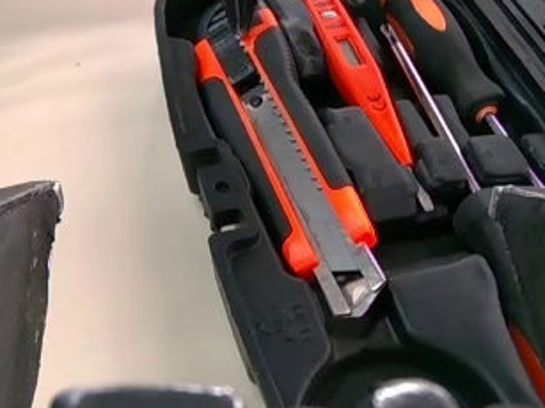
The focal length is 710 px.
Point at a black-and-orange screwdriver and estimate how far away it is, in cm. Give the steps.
Location: (426, 27)
Edges: (424, 74), (469, 45)
Apparent size = √((469 − 424)² + (74 − 45)²) = 54 px
Real size ≈ 2.1 cm
Distance from the camera = focal length × real size ÷ apparent size = 710 × 2.1 ÷ 54 = 27.6 cm
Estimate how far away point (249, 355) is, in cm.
18.7
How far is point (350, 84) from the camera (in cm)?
26.5
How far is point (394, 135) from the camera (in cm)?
25.1
